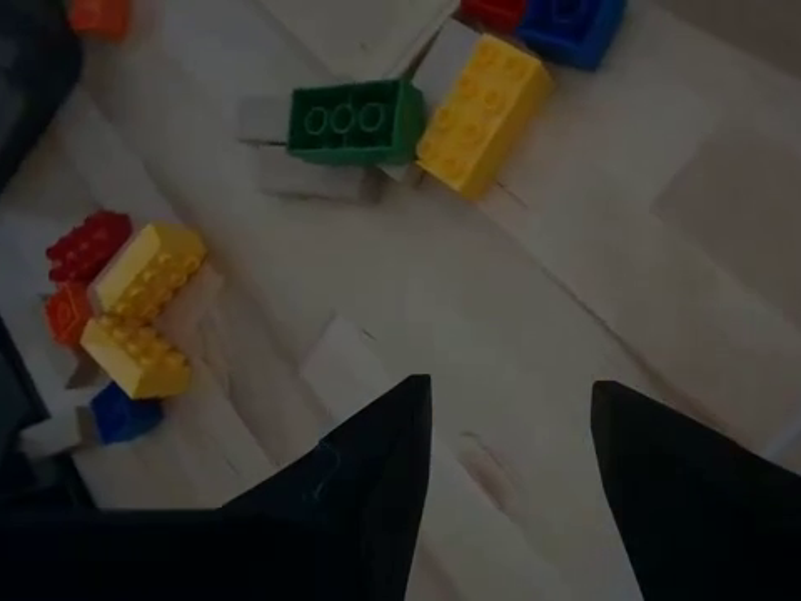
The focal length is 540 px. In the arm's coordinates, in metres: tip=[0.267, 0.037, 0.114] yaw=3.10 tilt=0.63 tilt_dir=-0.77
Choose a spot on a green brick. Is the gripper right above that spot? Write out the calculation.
Green brick: pixel (356, 124)
Where the gripper would land: (640, 361)
Error right in the image ~ -0.117 m
Error up in the image ~ 0.105 m
Image right, in the arm's axes = (cos(yaw), sin(yaw)) = (cos(3.10), sin(3.10)) = (-0.999, 0.042)
Image up, in the arm's axes = (-sin(yaw), cos(yaw)) = (-0.042, -0.999)
Move = error right * image right + error up * image up = -0.117 * (-0.999, 0.042) + 0.105 * (-0.042, -0.999) = (0.112, -0.110) m
Goal = tip + move = (0.267, 0.037) + (0.112, -0.110) = (0.379, -0.073) m
Length of the move = sqrt(0.112**2 + (-0.110)**2) = 0.157 m
Lined up (within 0.02 m)? 0.157 >= 0.02, so no
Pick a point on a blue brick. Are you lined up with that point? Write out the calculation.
Blue brick: pixel (568, 30)
Where the gripper would land: (640, 361)
Error right in the image ~ -0.023 m
Error up in the image ~ 0.132 m
Image right, in the arm's axes = (cos(yaw), sin(yaw)) = (cos(3.10), sin(3.10)) = (-0.999, 0.042)
Image up, in the arm's axes = (-sin(yaw), cos(yaw)) = (-0.042, -0.999)
Move = error right * image right + error up * image up = -0.023 * (-0.999, 0.042) + 0.132 * (-0.042, -0.999) = (0.017, -0.133) m
Goal = tip + move = (0.267, 0.037) + (0.017, -0.133) = (0.284, -0.096) m
Length of the move = sqrt(0.017**2 + (-0.133)**2) = 0.134 m
Lined up (within 0.02 m)? 0.134 >= 0.02, so no
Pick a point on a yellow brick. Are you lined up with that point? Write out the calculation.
Yellow brick: pixel (501, 90)
Where the gripper would land: (640, 361)
Error right in the image ~ -0.053 m
Error up in the image ~ 0.114 m
Image right, in the arm's axes = (cos(yaw), sin(yaw)) = (cos(3.10), sin(3.10)) = (-0.999, 0.042)
Image up, in the arm's axes = (-sin(yaw), cos(yaw)) = (-0.042, -0.999)
Move = error right * image right + error up * image up = -0.053 * (-0.999, 0.042) + 0.114 * (-0.042, -0.999) = (0.048, -0.116) m
Goal = tip + move = (0.267, 0.037) + (0.048, -0.116) = (0.315, -0.079) m
Length of the move = sqrt(0.048**2 + (-0.116)**2) = 0.126 m
Lined up (within 0.02 m)? 0.126 >= 0.02, so no
